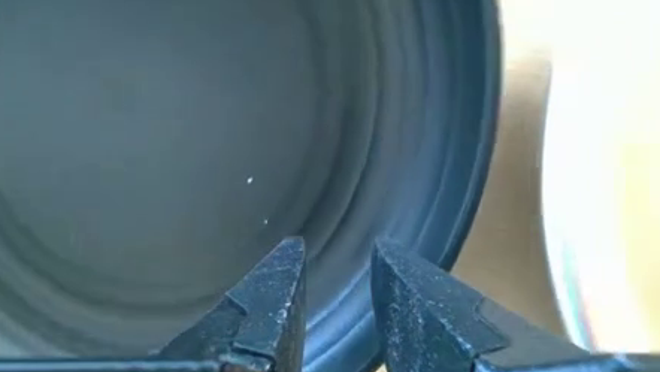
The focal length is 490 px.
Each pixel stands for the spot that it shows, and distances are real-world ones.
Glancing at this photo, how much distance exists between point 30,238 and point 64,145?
3.4cm

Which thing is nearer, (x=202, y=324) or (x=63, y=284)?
(x=202, y=324)

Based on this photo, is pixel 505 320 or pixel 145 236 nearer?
pixel 505 320

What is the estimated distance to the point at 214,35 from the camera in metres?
0.153

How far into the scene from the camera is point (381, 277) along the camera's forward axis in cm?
9.9

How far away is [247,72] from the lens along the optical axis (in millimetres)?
154

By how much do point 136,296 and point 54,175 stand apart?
0.162 feet

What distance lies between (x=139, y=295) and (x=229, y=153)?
56 mm

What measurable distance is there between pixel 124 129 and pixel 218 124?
0.104 feet

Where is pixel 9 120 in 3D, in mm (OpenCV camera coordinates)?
(-109, -22, 156)

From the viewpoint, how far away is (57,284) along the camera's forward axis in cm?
15.7

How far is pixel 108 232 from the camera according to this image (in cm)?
15.7

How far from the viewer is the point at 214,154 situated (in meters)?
0.155

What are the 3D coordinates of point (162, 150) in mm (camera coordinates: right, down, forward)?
(-55, -12, 156)

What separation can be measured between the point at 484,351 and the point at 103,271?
0.135 meters

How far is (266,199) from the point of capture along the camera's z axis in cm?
15.5

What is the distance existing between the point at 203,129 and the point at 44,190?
59 mm

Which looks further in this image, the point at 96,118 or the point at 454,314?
the point at 96,118

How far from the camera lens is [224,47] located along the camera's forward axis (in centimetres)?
15.3

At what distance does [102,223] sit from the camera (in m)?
0.157

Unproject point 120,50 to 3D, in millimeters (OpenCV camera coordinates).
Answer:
(-69, -45, 154)
